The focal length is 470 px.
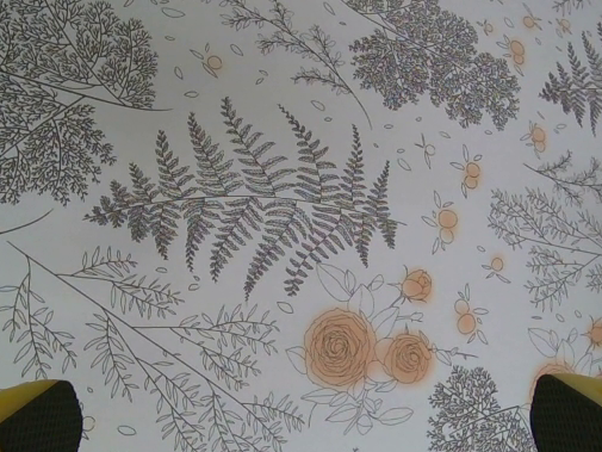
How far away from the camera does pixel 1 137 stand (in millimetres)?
201

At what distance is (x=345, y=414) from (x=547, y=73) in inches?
10.24

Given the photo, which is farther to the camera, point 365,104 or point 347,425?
point 365,104

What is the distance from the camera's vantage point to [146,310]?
0.693 feet

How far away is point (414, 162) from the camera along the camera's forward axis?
0.887 feet

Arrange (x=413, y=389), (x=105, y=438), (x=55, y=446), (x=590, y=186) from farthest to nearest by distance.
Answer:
(x=590, y=186), (x=413, y=389), (x=105, y=438), (x=55, y=446)

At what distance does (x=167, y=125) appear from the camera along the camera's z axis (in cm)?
22.6

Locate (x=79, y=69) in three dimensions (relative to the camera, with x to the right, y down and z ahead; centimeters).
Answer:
(-10.4, -7.3, 21.5)

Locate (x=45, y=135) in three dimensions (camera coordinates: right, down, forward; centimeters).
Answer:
(-11.5, -4.1, 20.7)

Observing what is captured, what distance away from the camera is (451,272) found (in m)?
0.269

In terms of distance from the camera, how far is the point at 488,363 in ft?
0.882

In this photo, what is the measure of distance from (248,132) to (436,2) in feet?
0.509

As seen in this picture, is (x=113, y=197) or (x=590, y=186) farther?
(x=590, y=186)

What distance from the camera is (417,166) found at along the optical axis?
27.1 cm

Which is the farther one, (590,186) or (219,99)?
(590,186)

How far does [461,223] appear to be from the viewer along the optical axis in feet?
0.905

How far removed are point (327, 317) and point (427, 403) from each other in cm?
7.5

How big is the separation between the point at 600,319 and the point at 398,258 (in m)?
0.154

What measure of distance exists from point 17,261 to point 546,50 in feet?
1.127

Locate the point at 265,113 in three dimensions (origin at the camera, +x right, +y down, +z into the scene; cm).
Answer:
(-1.9, -5.9, 24.4)

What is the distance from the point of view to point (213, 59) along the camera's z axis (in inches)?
9.38

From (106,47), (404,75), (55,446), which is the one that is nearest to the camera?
(55,446)

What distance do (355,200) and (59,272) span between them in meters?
0.150
